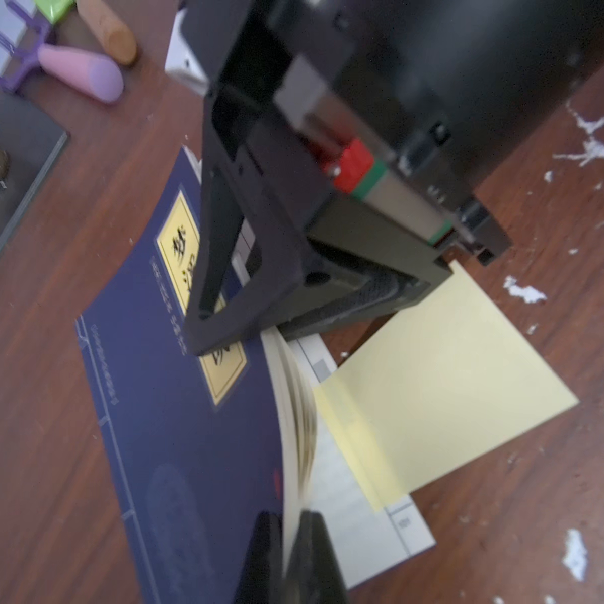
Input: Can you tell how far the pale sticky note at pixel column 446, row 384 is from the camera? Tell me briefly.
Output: Maybe 13.1 cm.
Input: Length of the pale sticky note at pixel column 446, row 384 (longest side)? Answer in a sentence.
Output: It measures roughly 8.1 cm.
